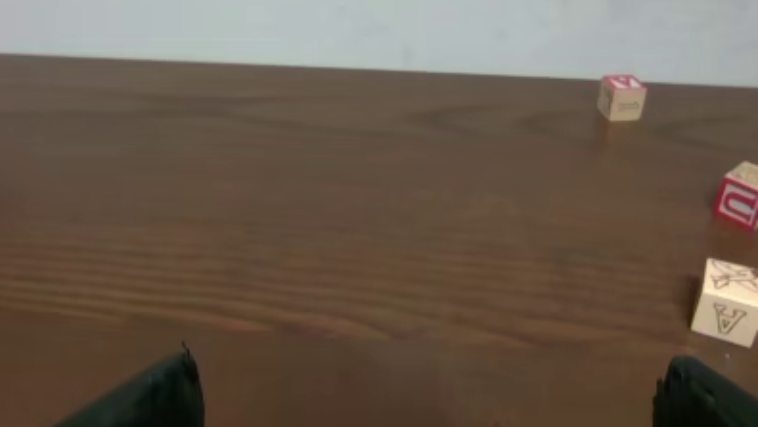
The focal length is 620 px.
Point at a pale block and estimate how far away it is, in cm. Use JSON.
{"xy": [730, 307], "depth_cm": 31.0}
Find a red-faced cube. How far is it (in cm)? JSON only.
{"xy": [753, 188], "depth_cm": 39.0}
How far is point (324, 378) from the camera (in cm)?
29.9
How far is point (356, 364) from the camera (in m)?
0.31
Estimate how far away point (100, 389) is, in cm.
29.0
